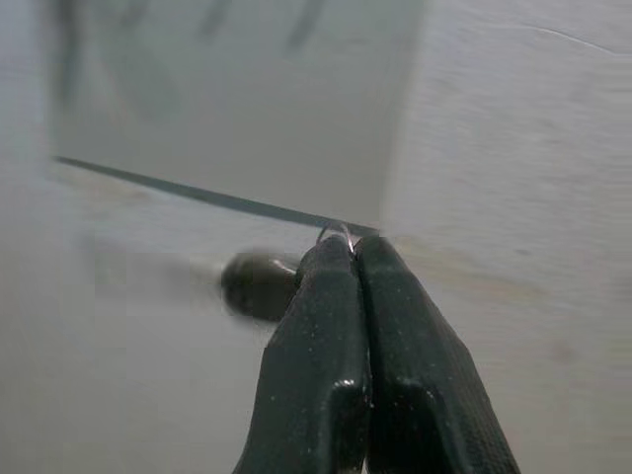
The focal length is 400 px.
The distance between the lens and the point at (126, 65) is 286mm.
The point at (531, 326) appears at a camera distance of 271mm.
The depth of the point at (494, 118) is 233mm.
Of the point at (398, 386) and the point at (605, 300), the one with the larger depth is the point at (605, 300).
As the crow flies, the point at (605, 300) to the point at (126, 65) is 357mm.
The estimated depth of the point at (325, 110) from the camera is 256mm.
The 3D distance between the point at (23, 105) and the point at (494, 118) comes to 359mm.
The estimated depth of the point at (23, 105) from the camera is 330mm.
